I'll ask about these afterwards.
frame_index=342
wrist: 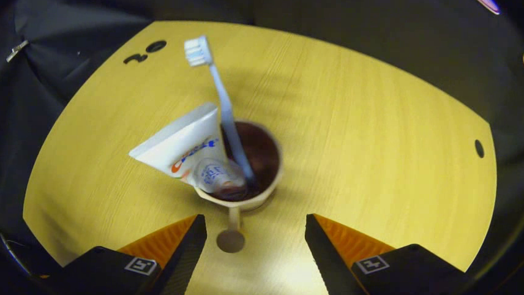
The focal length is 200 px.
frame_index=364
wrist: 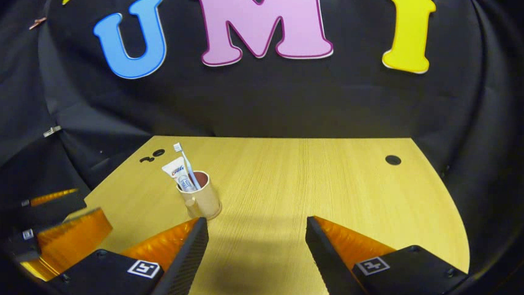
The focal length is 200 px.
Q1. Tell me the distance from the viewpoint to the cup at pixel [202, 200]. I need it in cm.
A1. About 38.7 cm

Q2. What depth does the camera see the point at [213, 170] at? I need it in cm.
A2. About 58.7 cm

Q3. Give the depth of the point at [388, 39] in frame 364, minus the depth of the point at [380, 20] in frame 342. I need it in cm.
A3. 14.2 cm

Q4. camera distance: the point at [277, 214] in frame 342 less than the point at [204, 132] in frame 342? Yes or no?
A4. No

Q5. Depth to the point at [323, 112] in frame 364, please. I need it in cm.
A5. About 58.1 cm

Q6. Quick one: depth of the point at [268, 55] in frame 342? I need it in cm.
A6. About 33.9 cm

